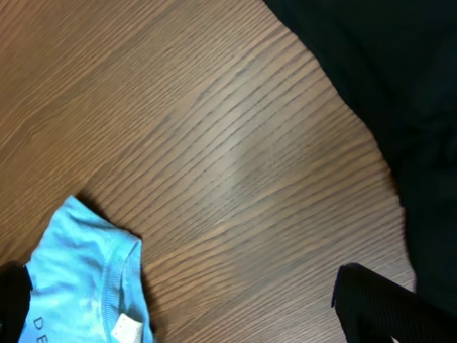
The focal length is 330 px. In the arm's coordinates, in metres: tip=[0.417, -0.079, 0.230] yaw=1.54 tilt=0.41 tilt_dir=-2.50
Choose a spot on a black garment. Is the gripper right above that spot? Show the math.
Black garment: at (405, 38)
Going straight down, the gripper lands at: (245, 169)
Gap right in the image: about 0.124 m
Gap up in the image: about 0.112 m
Image right, in the arm's axes = (cos(yaw), sin(yaw)) = (cos(1.54), sin(1.54)) = (0.031, 1.000)
Image up, in the arm's axes = (-sin(yaw), cos(yaw)) = (-1.000, 0.031)
Move = gap right * image right + gap up * image up = 0.124 * (0.031, 1.000) + 0.112 * (-1.000, 0.031) = (-0.108, 0.127) m
Goal = tip + move = (0.417, -0.079) + (-0.108, 0.127) = (0.309, 0.048) m
Length of the move = sqrt((-0.108)^2 + 0.127^2) = 0.167 m
Lined up (within 0.02 m)? 0.167 >= 0.02, so no
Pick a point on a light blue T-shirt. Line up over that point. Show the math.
Light blue T-shirt: at (82, 266)
Going straight down, the gripper lands at: (245, 169)
Gap right in the image: about -0.171 m
Gap up in the image: about -0.111 m
Image right, in the arm's axes = (cos(yaw), sin(yaw)) = (cos(1.54), sin(1.54)) = (0.031, 1.000)
Image up, in the arm's axes = (-sin(yaw), cos(yaw)) = (-1.000, 0.031)
Move = gap right * image right + gap up * image up = -0.171 * (0.031, 1.000) + (-0.111) * (-1.000, 0.031) = (0.106, -0.174) m
Goal = tip + move = (0.417, -0.079) + (0.106, -0.174) = (0.523, -0.253) m
Length of the move = sqrt(0.106^2 + (-0.174)^2) = 0.204 m
Lined up to begin with (within 0.02 m)? 0.204 >= 0.02, so no
